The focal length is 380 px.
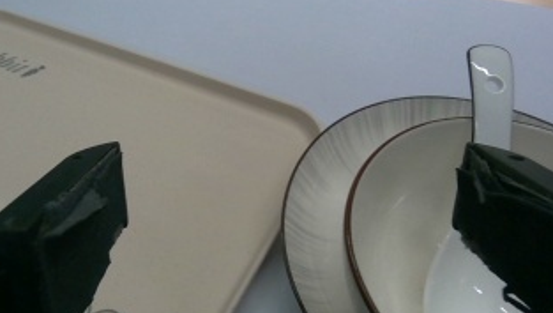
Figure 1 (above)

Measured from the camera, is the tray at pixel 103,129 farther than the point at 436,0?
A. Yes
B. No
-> B.
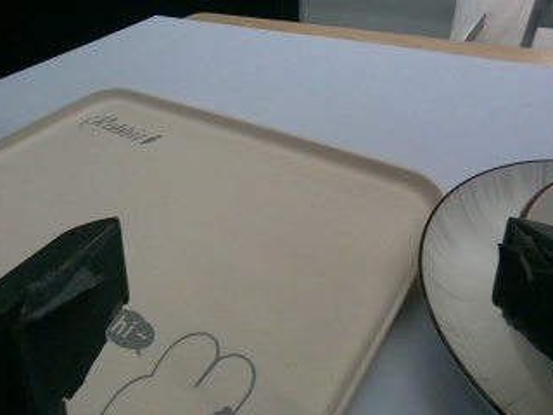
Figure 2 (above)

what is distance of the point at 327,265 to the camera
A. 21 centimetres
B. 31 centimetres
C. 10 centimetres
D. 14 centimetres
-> A.
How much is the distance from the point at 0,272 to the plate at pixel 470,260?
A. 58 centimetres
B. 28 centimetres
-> B.
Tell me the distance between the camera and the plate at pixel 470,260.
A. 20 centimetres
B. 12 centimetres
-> A.
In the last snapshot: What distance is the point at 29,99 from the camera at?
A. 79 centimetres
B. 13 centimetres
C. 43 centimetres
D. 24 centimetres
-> C.
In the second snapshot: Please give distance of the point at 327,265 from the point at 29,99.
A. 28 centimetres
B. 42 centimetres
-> B.
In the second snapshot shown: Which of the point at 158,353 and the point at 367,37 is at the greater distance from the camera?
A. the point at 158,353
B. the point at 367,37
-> B.
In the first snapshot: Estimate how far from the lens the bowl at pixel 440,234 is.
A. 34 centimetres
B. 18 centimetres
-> B.
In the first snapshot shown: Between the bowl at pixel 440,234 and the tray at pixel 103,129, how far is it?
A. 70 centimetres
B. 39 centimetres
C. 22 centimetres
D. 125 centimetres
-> C.
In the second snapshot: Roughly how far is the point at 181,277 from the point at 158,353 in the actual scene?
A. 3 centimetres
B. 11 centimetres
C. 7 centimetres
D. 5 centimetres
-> D.
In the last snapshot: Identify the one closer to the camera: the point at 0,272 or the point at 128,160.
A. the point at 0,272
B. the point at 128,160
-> A.
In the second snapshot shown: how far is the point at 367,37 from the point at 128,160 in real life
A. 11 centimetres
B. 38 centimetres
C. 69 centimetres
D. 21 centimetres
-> B.
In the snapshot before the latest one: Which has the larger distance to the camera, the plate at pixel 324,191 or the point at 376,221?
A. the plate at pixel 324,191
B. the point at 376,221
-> A.
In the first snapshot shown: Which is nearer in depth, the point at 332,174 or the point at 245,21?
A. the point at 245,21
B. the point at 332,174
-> B.
